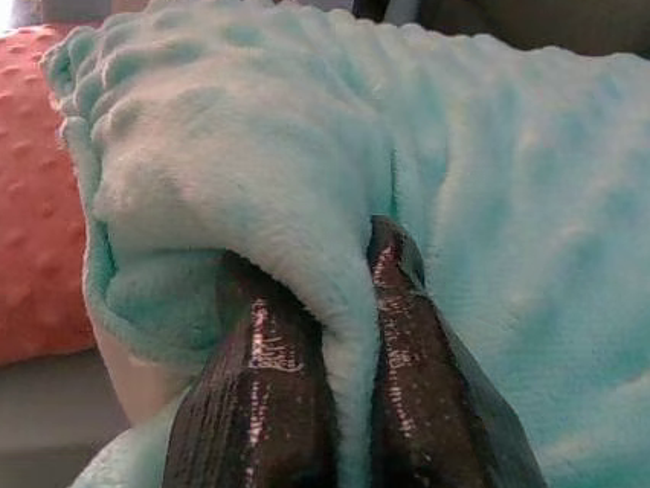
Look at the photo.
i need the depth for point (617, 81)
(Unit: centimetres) Point (617, 81) lies at roughly 18.7 cm from the camera.
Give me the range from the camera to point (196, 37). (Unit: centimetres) The distance from the camera to point (196, 37) is 13.1 cm.
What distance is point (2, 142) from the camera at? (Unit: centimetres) Looking through the camera, point (2, 142) is about 29.3 cm away.
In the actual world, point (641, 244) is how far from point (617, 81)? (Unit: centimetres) distance from point (641, 244) to point (617, 81) is roughly 8.4 cm
